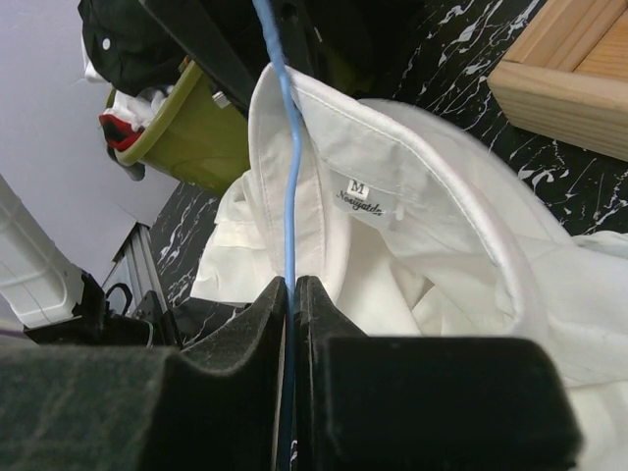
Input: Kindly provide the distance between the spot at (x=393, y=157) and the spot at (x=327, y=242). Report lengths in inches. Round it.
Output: Close to 3 inches.
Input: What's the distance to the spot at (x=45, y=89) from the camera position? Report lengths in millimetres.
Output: About 597 millimetres.
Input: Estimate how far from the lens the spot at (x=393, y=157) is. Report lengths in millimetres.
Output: About 156 millimetres from the camera.
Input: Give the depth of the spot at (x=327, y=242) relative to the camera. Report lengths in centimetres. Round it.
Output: I'd estimate 22 centimetres.
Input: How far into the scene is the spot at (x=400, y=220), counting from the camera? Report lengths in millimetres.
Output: 188 millimetres or so.
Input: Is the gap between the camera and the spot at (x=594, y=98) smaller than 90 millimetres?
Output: no
